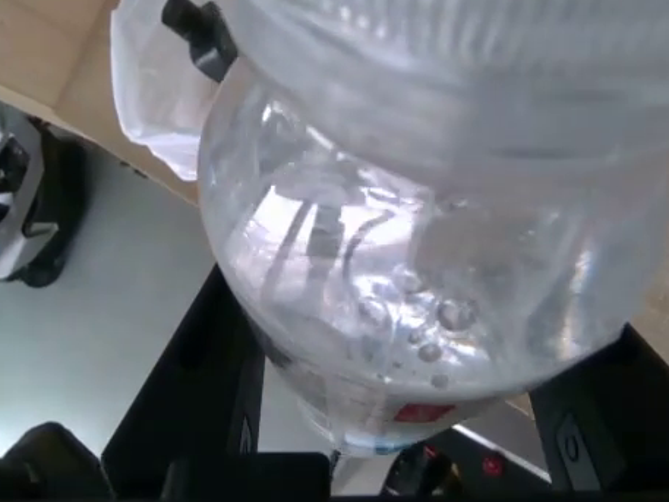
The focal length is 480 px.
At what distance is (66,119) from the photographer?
76.5 cm

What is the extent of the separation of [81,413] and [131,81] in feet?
5.481

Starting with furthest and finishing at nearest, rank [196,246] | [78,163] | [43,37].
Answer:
[78,163] > [196,246] > [43,37]

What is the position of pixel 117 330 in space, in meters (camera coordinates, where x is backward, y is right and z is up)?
(-1.775, -0.801, -0.292)

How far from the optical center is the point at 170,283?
5.576 feet

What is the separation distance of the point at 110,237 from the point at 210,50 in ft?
5.537

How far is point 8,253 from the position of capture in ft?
6.078

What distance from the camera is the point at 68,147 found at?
2011 mm

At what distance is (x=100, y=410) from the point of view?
5.618 ft

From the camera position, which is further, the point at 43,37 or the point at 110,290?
the point at 110,290

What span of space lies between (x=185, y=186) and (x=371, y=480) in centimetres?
51.3

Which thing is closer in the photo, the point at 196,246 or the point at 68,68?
the point at 68,68

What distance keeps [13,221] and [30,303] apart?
16.92 inches

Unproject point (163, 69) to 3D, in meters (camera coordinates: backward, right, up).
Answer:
(-0.531, -0.191, 0.202)

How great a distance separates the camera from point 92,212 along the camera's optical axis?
2.039 meters

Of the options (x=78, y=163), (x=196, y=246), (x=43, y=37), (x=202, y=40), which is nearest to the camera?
(x=202, y=40)

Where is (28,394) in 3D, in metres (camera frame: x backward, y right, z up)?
(-1.960, -1.252, -0.587)

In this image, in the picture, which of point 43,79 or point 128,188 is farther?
point 128,188

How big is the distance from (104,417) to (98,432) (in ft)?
0.170

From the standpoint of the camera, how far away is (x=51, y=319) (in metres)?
1.999

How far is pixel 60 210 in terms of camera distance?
6.373ft

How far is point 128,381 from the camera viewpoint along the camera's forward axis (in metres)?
1.679

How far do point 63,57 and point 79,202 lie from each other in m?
1.406
